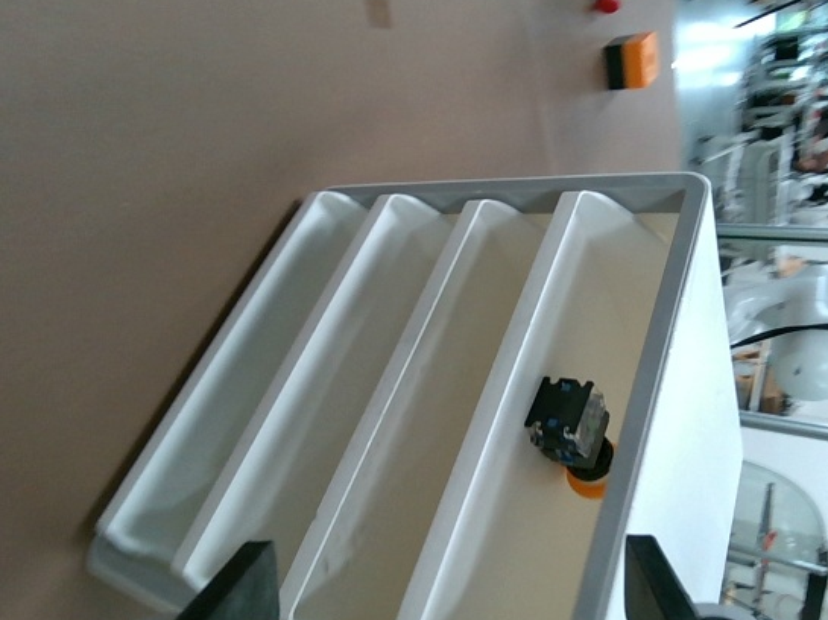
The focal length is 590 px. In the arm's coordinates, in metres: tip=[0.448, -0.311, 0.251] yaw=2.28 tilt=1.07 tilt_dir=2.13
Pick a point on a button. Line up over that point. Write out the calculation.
Button: at (572, 432)
Going straight down, the gripper lands at: (16, 407)
Offset right in the image: about 0.130 m
Offset up in the image: about -0.016 m
Image right, in the arm's axes = (cos(yaw), sin(yaw)) = (cos(2.28), sin(2.28)) = (-0.651, 0.759)
Image up, in the arm's axes = (-sin(yaw), cos(yaw)) = (-0.759, -0.651)
Move = offset right * image right + offset up * image up = 0.130 * (-0.651, 0.759) + (-0.016) * (-0.759, -0.651) = (-0.072, 0.109) m
Target = tip + move = (0.448, -0.311) + (-0.072, 0.109) = (0.376, -0.202) m
Length of the move = sqrt((-0.072)^2 + 0.109^2) = 0.131 m
Lined up before the move (within 0.02 m)? 0.131 >= 0.02, so no
